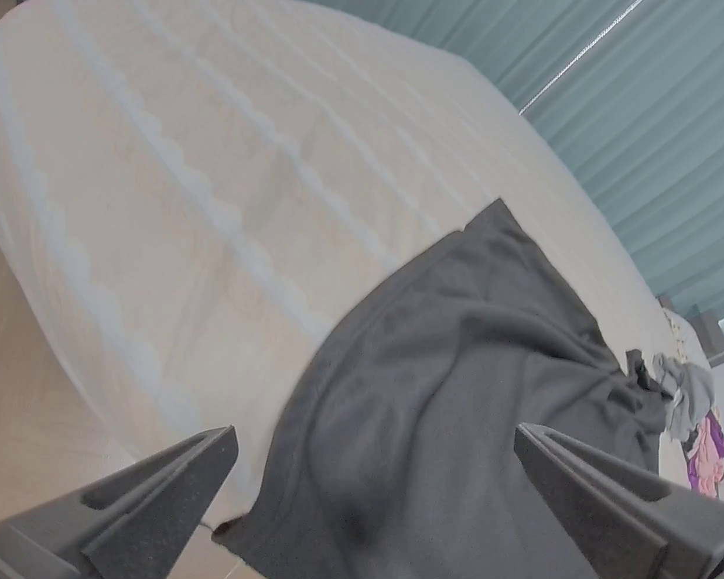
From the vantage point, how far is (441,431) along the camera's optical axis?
16.2 centimetres

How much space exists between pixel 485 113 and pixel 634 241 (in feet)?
4.452

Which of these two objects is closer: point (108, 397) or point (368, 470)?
point (108, 397)

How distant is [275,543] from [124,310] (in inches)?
4.61

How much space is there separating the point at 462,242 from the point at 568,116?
5.044 feet

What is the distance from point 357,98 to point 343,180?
0.492ft

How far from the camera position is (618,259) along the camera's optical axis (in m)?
0.775

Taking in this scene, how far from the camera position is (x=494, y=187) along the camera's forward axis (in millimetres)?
382

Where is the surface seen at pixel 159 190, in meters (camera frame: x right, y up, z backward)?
(-0.110, 0.053, -0.142)

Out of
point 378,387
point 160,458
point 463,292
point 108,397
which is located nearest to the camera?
point 160,458

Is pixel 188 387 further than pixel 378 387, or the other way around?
pixel 378 387

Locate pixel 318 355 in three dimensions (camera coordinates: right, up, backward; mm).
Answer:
(-22, -32, -148)

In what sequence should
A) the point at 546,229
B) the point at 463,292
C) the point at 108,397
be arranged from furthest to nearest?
the point at 546,229 > the point at 463,292 > the point at 108,397

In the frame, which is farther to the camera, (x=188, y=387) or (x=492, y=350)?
(x=492, y=350)

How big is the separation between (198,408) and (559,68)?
1.788 metres

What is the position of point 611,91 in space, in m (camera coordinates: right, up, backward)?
(1.166, 0.936, -0.991)

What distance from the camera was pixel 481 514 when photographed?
0.480 ft

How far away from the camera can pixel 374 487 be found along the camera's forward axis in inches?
5.04

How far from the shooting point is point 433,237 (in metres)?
0.248

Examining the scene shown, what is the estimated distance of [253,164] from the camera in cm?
18.2

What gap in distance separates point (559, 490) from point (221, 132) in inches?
9.66

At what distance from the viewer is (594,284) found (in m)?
0.459

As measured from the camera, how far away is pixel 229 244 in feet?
0.497
